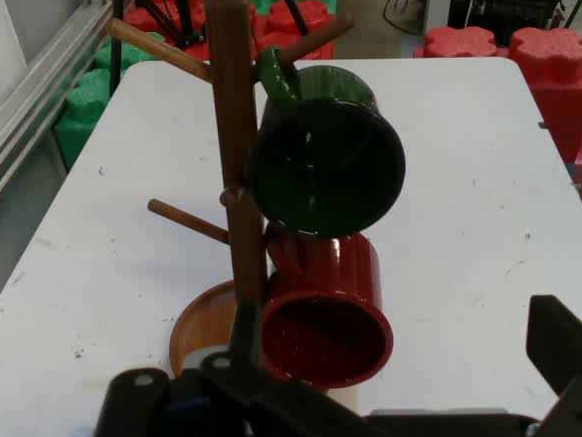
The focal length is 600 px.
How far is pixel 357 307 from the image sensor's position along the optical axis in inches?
19.57

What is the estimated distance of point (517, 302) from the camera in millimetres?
559

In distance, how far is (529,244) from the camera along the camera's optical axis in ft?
2.020

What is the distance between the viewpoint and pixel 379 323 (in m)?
0.409

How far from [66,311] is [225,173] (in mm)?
291

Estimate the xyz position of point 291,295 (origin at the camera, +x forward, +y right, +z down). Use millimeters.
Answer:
(401, 1, 51)

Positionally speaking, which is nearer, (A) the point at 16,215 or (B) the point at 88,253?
(B) the point at 88,253

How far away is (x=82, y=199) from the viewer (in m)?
0.695

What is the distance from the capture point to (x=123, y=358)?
52.6 cm

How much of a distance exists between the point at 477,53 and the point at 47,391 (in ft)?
2.765

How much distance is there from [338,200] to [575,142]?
33.87 inches

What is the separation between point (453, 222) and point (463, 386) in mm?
203

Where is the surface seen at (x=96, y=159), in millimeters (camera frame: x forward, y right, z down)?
(754, -245, -74)

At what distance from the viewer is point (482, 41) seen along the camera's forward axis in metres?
1.053

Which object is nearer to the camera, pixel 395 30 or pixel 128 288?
pixel 128 288

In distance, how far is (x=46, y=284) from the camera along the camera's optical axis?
1.956ft

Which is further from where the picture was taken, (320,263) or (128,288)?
(128,288)

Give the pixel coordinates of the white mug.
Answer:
(199, 358)
